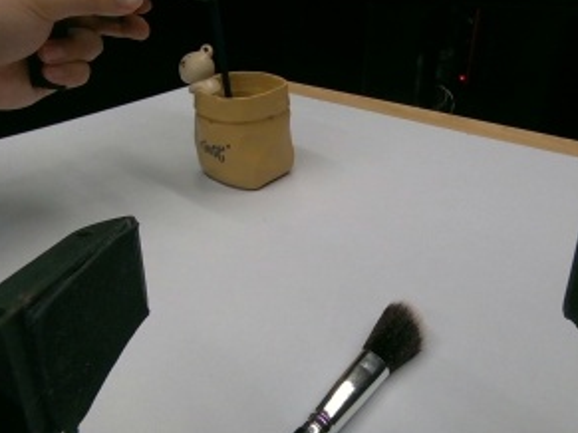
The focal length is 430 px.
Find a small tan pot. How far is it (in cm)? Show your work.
Position in the image: (243, 138)
Opposite edges: (195, 130), (289, 130)
Size in the image = 289 - 195 = 94 px
Physical size ≈ 7.4 cm
Depth = focal length × physical size / size in the image = 430 × 7.4 / 94 = 33.9 cm
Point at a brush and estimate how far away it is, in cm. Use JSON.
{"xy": [394, 344], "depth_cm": 19.3}
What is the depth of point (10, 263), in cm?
27.8
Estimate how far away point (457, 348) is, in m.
0.206
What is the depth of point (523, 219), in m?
0.299
